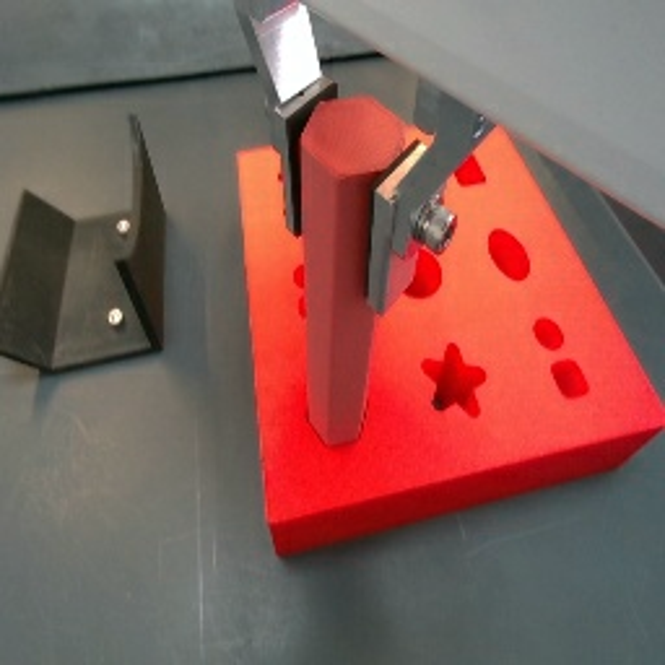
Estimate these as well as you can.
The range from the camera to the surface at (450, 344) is 24.9 centimetres.
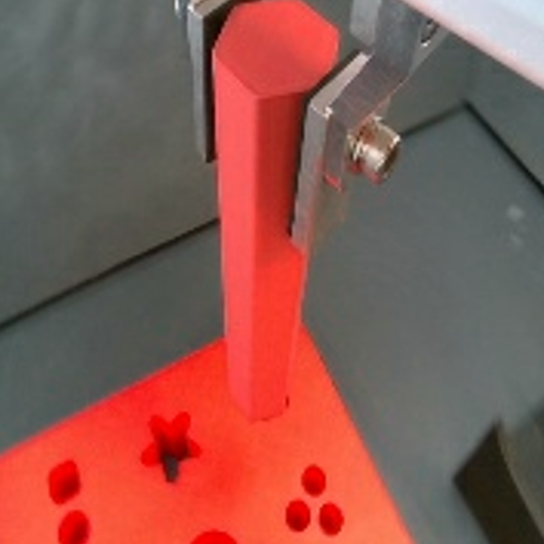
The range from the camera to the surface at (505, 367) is 41.3 centimetres.
